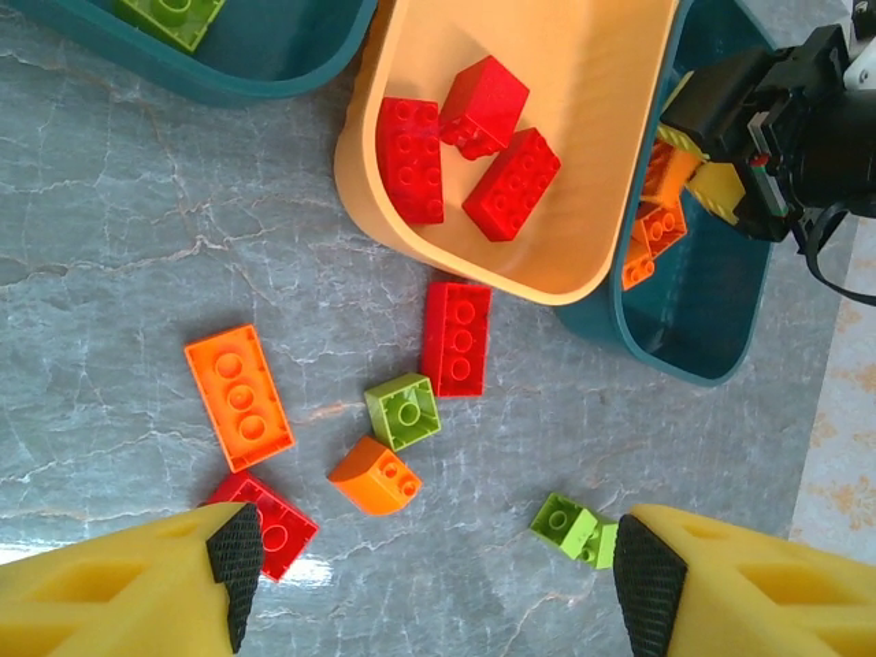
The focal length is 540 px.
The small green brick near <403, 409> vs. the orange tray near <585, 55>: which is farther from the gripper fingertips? The orange tray
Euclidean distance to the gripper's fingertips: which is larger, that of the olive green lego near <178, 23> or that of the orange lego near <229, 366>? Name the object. The olive green lego
